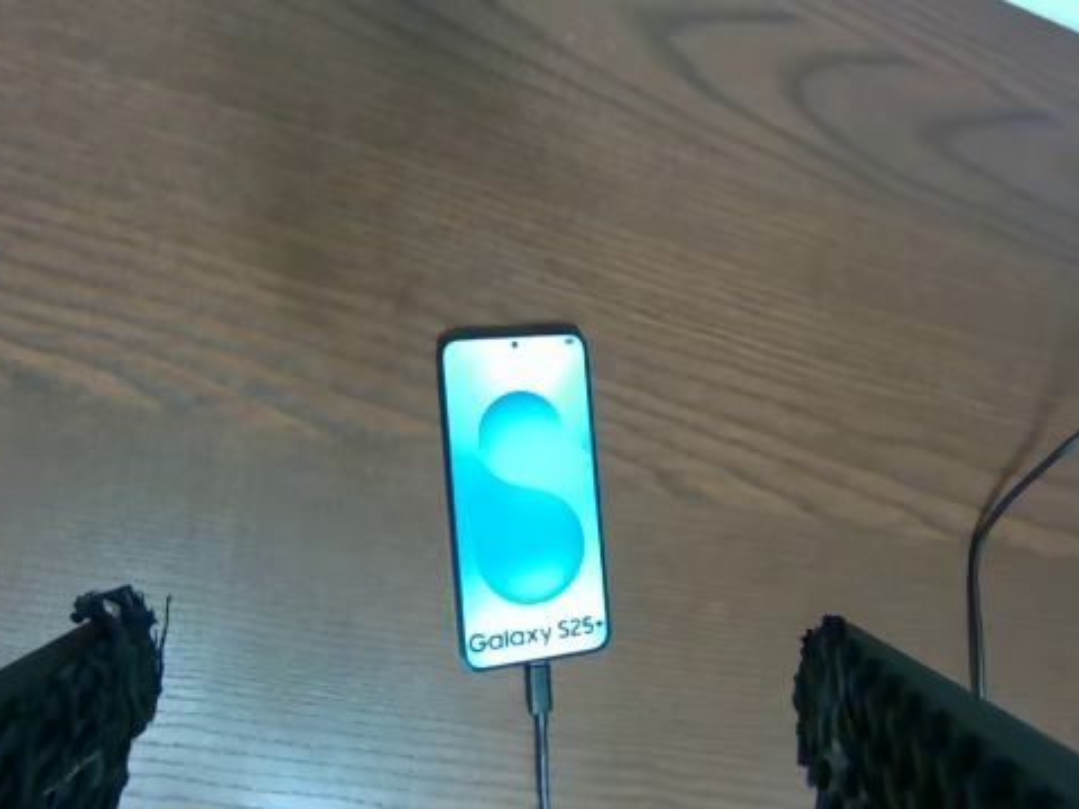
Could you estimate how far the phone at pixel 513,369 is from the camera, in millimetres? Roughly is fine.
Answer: I'd say 355mm.
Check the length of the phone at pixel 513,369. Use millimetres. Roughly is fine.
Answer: Roughly 162mm.
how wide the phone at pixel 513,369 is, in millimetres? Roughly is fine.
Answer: About 76mm across.
